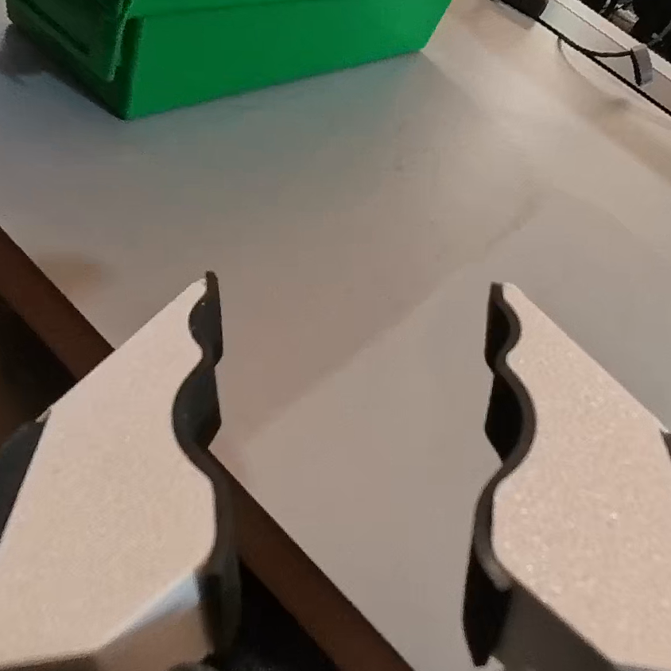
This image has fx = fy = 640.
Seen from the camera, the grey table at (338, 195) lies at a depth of 301 millimetres.
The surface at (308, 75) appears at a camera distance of 362 millimetres.
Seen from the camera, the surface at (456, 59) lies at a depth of 477 millimetres.
